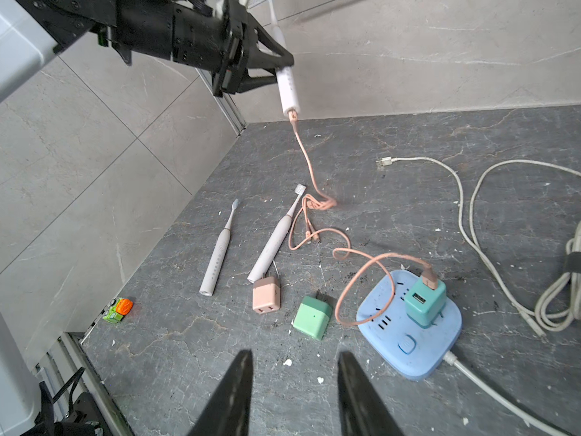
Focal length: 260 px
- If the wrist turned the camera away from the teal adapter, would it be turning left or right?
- Left.
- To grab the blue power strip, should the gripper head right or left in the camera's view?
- Right.
